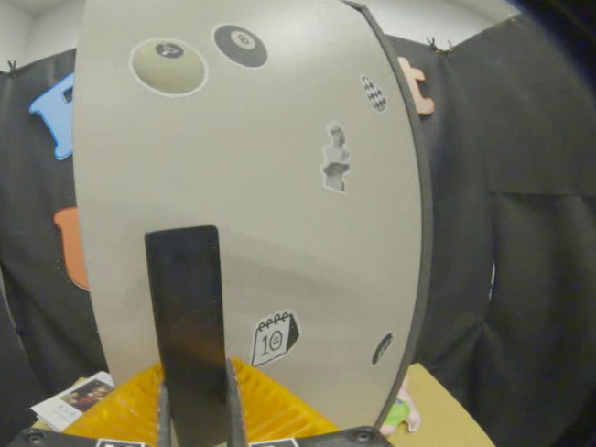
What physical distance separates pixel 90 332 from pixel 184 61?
92.6 cm

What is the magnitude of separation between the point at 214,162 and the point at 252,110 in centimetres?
5.3

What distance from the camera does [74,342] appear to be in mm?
679

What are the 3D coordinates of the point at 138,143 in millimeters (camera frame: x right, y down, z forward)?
(-78, -50, 134)

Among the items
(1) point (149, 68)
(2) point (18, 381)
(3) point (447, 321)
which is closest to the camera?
(1) point (149, 68)

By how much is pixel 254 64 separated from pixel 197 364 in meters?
0.22

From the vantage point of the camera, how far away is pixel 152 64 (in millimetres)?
139

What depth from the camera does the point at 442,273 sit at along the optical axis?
1.01 m

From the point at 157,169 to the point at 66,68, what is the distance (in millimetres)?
1059

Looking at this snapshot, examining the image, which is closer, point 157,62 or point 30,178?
point 157,62

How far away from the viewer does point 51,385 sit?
25.08 inches

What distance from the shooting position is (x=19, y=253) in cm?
64.3

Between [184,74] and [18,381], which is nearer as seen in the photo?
[184,74]

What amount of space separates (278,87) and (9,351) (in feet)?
3.79

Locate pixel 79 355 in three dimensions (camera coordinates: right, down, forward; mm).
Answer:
(-672, 492, 681)

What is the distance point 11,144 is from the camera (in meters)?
0.64

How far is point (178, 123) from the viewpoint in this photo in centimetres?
15.0

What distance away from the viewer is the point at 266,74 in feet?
0.64

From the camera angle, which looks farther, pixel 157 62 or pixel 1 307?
pixel 1 307

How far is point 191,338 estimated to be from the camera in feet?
0.41

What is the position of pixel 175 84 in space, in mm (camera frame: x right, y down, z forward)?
(-63, -96, 149)

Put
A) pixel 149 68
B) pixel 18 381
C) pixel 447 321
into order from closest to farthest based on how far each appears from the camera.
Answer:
pixel 149 68, pixel 18 381, pixel 447 321
